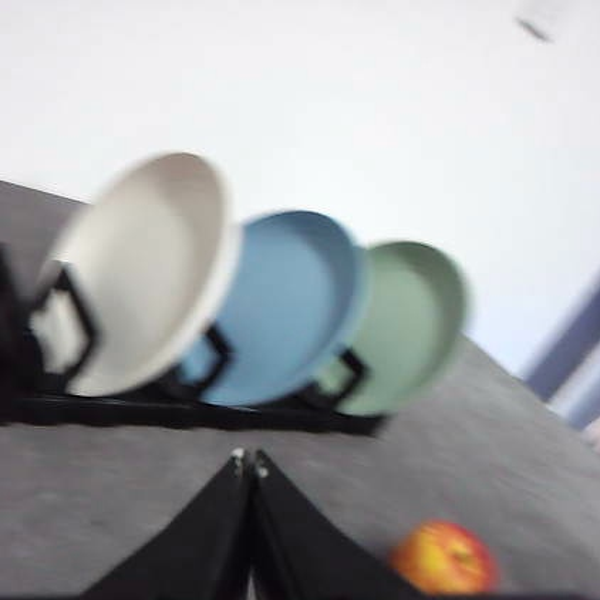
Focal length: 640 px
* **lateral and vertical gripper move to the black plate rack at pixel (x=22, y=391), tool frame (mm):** left: 157; down: 117
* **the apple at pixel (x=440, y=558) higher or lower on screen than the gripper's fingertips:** lower
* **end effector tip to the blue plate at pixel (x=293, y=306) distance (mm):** 438
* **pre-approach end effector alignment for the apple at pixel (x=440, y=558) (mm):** right: 133; down: 227
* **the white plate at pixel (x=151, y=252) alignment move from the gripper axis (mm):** left: 79; down: 43
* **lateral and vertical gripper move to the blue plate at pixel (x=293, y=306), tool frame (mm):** right: 39; down: 96
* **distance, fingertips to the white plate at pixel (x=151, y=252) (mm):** 409
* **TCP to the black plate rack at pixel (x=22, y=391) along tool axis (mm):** 292
